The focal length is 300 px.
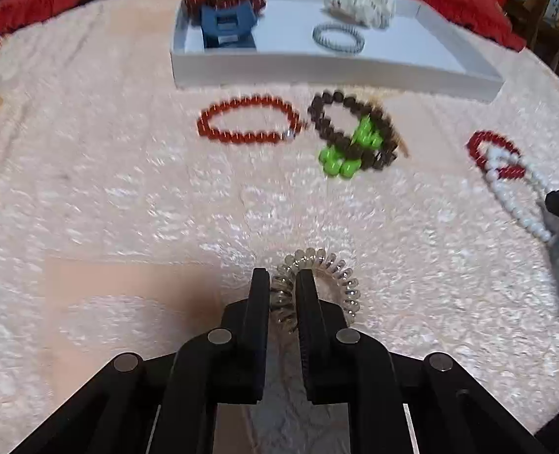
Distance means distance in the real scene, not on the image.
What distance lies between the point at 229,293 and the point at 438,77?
254mm

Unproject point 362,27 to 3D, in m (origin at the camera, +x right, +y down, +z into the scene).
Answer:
(0.098, -0.234, 0.294)

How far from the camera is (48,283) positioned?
0.417 feet

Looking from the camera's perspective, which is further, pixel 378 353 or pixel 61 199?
pixel 61 199

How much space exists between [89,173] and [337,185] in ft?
0.509

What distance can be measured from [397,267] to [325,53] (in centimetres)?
16.0

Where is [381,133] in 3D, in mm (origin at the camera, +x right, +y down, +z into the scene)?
(70, -63, 191)

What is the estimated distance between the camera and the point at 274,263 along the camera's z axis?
0.494 feet

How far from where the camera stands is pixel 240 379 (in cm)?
6.5

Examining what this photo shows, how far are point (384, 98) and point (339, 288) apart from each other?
173mm

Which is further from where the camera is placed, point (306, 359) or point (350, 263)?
point (350, 263)

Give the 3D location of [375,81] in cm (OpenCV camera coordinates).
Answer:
(8.3, -12.3, 23.0)

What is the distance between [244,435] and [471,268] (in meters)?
0.157

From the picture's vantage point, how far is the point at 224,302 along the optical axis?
0.138 meters

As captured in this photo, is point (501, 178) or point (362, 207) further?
point (501, 178)

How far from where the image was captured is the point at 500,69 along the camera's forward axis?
1.067ft

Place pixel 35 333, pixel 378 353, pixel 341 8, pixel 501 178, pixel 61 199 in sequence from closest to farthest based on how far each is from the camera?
pixel 378 353
pixel 35 333
pixel 61 199
pixel 501 178
pixel 341 8

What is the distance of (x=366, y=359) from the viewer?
66mm

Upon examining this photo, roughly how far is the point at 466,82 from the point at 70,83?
1.234ft

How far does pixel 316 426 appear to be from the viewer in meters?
0.114

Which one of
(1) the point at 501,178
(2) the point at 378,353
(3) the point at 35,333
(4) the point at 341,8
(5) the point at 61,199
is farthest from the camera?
(4) the point at 341,8

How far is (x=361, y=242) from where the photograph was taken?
0.530 ft

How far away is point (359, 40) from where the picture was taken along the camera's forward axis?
26.8cm
